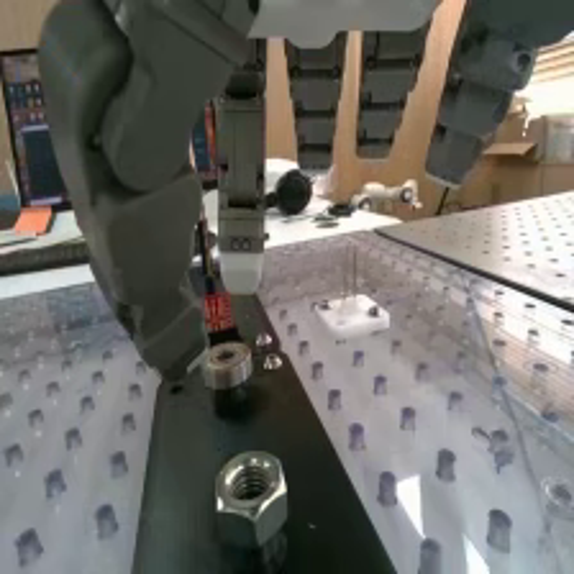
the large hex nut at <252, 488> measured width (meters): 0.02
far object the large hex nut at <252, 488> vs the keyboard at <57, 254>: keyboard
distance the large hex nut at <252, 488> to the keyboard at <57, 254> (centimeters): 91
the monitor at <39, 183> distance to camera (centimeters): 93
